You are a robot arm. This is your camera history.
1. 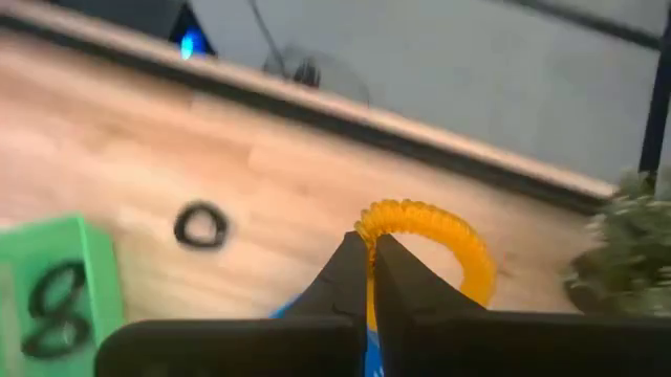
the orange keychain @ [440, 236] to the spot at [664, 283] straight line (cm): 20.4
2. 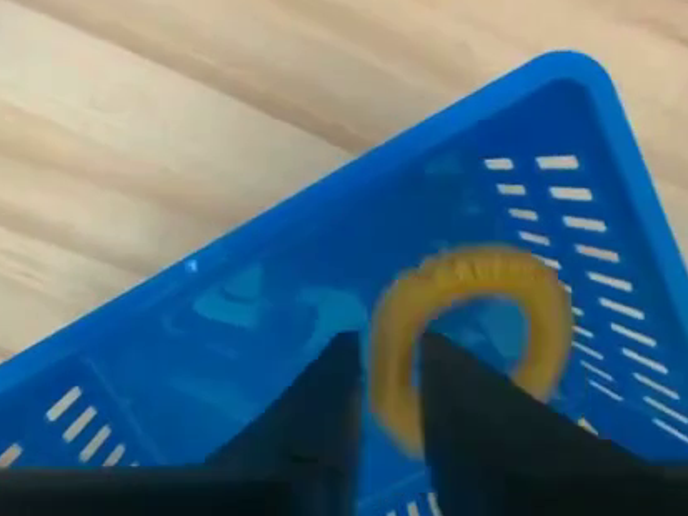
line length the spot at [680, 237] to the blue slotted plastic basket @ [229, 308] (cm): 13.2
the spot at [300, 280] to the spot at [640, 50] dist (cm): 11.1
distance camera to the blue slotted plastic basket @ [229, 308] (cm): 15.2
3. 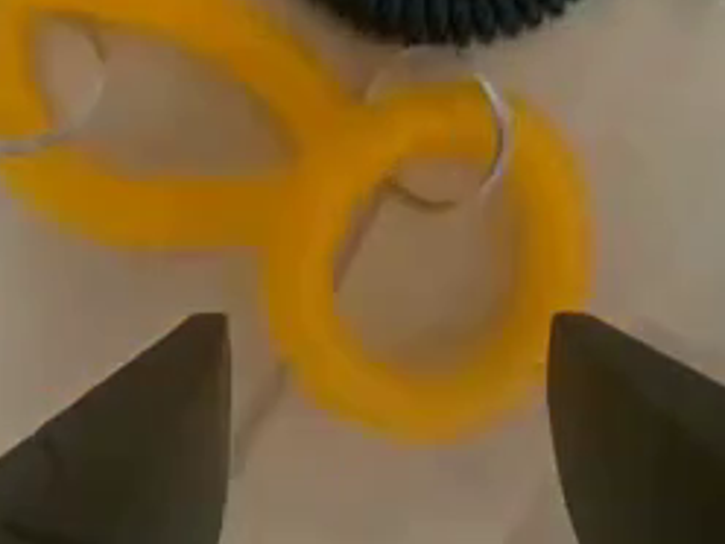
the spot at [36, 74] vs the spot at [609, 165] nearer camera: spot at [36, 74]
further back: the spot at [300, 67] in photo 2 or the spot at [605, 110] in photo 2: spot at [300, 67] in photo 2
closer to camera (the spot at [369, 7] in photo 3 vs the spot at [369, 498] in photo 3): spot at [369, 7] in photo 3
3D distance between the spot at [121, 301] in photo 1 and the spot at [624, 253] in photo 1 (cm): 42.0
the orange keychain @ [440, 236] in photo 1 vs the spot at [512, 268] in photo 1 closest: orange keychain @ [440, 236] in photo 1
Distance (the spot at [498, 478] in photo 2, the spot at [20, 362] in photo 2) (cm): 8.5
